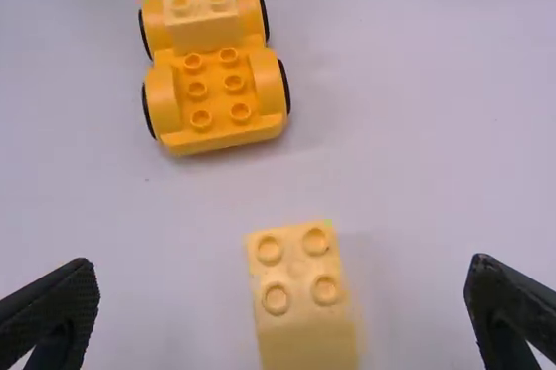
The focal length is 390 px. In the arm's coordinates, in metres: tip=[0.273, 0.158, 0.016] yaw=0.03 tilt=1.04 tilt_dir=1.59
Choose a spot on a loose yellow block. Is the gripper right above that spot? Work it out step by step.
Loose yellow block: pixel (306, 330)
Going straight down, the gripper lands at: (280, 300)
Error right in the image ~ 0.008 m
Error up in the image ~ -0.008 m
Image right, in the arm's axes = (cos(yaw), sin(yaw)) = (cos(0.03), sin(0.03)) = (1.000, 0.030)
Image up, in the arm's axes = (-sin(yaw), cos(yaw)) = (-0.030, 1.000)
Move = error right * image right + error up * image up = 0.008 * (1.000, 0.030) + (-0.008) * (-0.030, 1.000) = (0.008, -0.008) m
Target = tip + move = (0.273, 0.158) + (0.008, -0.008) = (0.281, 0.150) m
Length of the move = sqrt(0.008**2 + (-0.008)**2) = 0.011 m
Lined up (within 0.02 m)? 0.011 < 0.02, so yes
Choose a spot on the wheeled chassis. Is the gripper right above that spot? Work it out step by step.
Wheeled chassis: pixel (219, 105)
Going straight down, the gripper lands at: (280, 300)
Error right in the image ~ -0.026 m
Error up in the image ~ 0.078 m
Image right, in the arm's axes = (cos(yaw), sin(yaw)) = (cos(0.03), sin(0.03)) = (1.000, 0.030)
Image up, in the arm's axes = (-sin(yaw), cos(yaw)) = (-0.030, 1.000)
Move = error right * image right + error up * image up = -0.026 * (1.000, 0.030) + 0.078 * (-0.030, 1.000) = (-0.028, 0.077) m
Target = tip + move = (0.273, 0.158) + (-0.028, 0.077) = (0.245, 0.235) m
Length of the move = sqrt((-0.028)**2 + 0.077**2) = 0.082 m
Lined up (within 0.02 m)? 0.082 >= 0.02, so no
